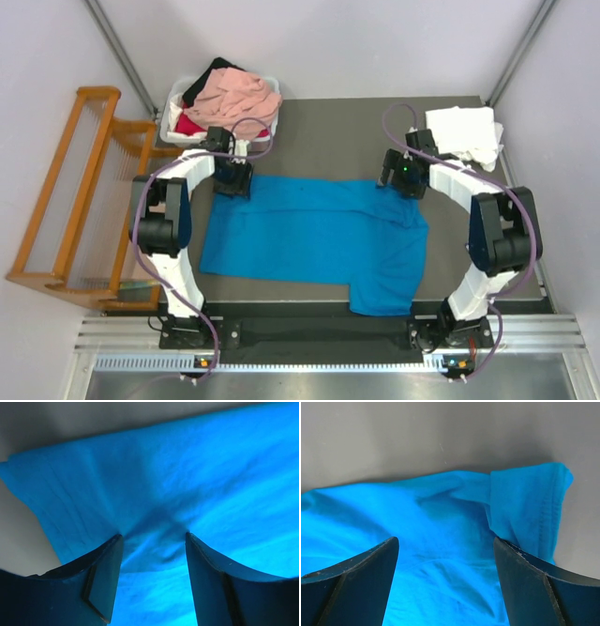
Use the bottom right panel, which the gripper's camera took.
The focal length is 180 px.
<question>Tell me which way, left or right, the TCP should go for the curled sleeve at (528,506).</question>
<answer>Right.</answer>
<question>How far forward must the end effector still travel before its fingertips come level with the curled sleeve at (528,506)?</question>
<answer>1cm.</answer>
